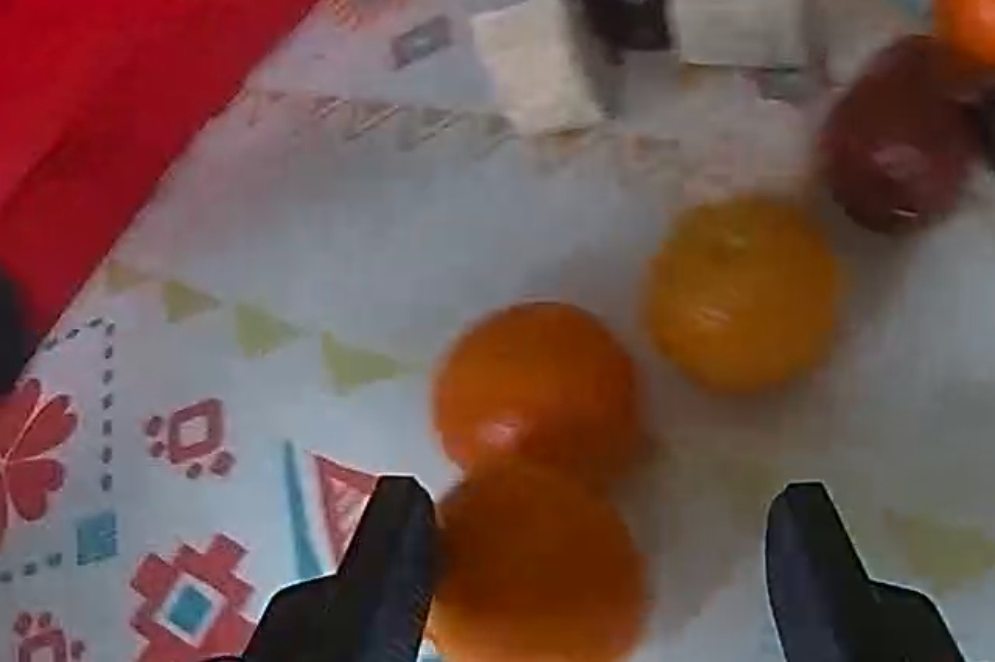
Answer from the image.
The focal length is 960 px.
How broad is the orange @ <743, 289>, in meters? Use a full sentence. From the image, the width of the orange @ <743, 289> is estimated at 0.031m.
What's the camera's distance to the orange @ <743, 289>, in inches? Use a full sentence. Relative to the camera, the orange @ <743, 289> sits at a depth of 5.8in.
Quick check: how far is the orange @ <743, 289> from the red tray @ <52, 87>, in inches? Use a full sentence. As the crow flies, the orange @ <743, 289> to the red tray @ <52, 87> is 12.2in.
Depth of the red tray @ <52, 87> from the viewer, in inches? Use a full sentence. From where the picture was taken, the red tray @ <52, 87> is about 13.1in away.
